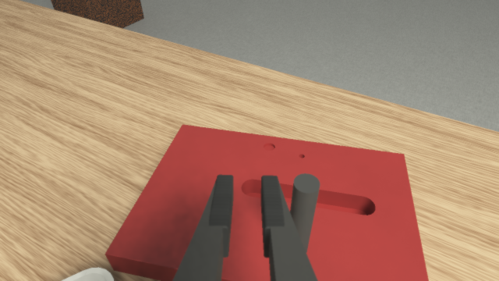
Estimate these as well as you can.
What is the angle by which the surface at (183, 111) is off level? 0°
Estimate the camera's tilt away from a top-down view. 49°
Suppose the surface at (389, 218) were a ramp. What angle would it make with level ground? 0°
